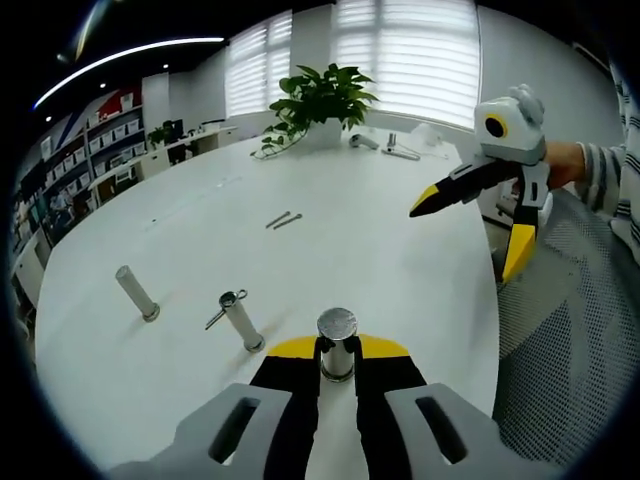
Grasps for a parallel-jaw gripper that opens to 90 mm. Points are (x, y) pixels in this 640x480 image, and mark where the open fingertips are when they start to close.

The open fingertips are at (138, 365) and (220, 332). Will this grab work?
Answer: No

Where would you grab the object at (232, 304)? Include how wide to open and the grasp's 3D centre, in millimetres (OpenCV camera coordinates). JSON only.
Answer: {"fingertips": [[192, 352], [280, 302]], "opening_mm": 81, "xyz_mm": [-71, 61, 134]}

